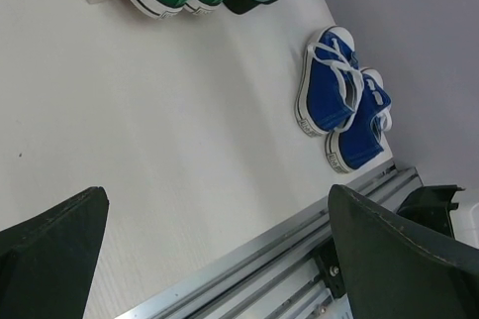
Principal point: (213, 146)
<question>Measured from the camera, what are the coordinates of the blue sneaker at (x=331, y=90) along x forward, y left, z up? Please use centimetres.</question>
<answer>[55.2, -16.7, 7.9]</answer>
